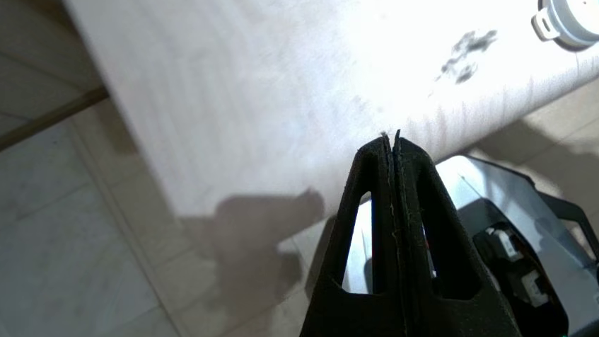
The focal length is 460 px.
Query: Would the spot at pixel (x=229, y=117) be farther from the viewpoint than the spot at pixel (x=116, y=215)? (yes/no)
Result: no
Query: Would the spot at pixel (x=323, y=33) be farther from the viewpoint than the spot at pixel (x=127, y=161)? (yes/no)
Result: no
Query: Would the spot at pixel (x=105, y=0) be farther from the viewpoint than the spot at pixel (x=165, y=309)? (yes/no)
Result: no
Query: Less than 200 millimeters from the camera: is that where the spot at pixel (x=322, y=197) is? (yes/no)
Result: no
